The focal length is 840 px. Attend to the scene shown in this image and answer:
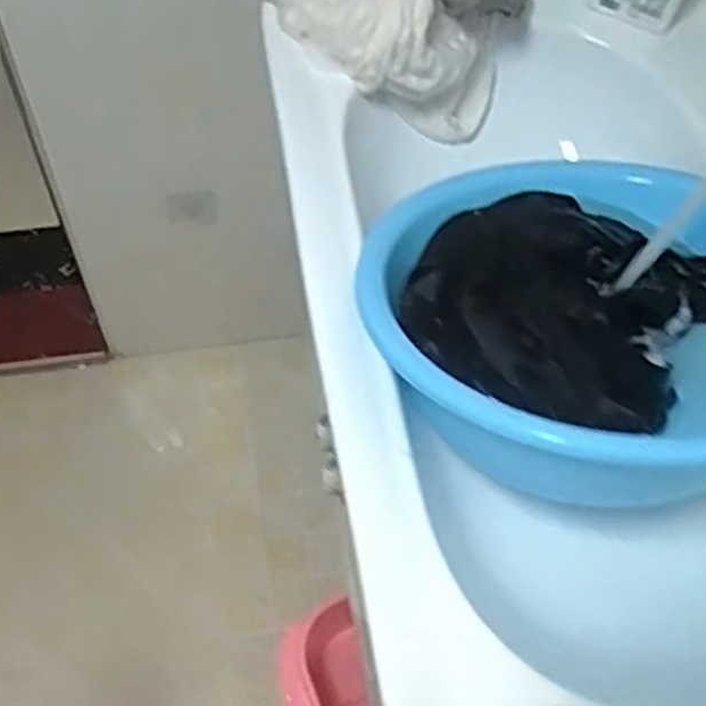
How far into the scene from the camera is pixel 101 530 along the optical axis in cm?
135.4

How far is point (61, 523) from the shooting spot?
1.346 meters

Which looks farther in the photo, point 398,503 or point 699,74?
point 699,74

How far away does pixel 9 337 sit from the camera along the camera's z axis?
1.461 metres

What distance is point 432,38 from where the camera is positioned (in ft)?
2.426

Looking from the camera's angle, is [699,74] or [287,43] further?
[699,74]

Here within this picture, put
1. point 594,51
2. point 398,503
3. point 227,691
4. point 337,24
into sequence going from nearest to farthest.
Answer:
point 398,503, point 337,24, point 594,51, point 227,691

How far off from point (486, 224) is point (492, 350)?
0.388ft

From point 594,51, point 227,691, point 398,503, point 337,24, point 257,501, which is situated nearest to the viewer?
point 398,503

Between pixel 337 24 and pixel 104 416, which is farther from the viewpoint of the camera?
pixel 104 416

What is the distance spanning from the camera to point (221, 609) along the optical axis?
50.90 inches

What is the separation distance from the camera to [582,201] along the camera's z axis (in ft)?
2.393

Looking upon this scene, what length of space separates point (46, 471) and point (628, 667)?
42.22 inches

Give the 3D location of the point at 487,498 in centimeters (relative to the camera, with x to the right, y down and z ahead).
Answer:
(10.4, 11.4, 65.8)

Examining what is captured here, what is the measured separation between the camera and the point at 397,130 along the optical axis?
3.194ft

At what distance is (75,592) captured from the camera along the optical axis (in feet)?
4.234

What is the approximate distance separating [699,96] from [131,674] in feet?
3.460

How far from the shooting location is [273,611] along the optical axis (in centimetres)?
128.7

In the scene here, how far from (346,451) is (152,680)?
0.838 metres

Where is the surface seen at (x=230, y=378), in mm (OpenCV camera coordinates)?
(-217, 45, 1479)

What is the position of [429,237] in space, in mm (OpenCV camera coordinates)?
(62, -94, 712)

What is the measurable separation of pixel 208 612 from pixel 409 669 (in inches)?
33.63

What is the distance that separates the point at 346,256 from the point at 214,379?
0.853m
